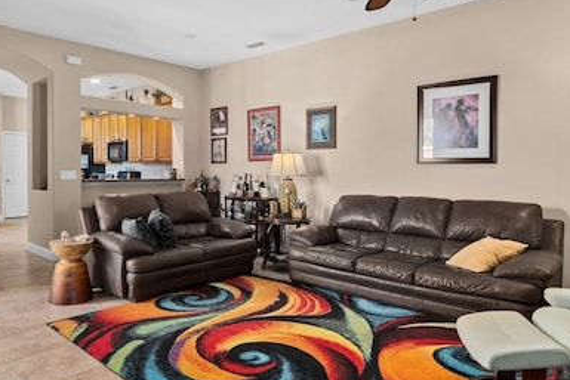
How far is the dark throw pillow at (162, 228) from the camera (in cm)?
427.3
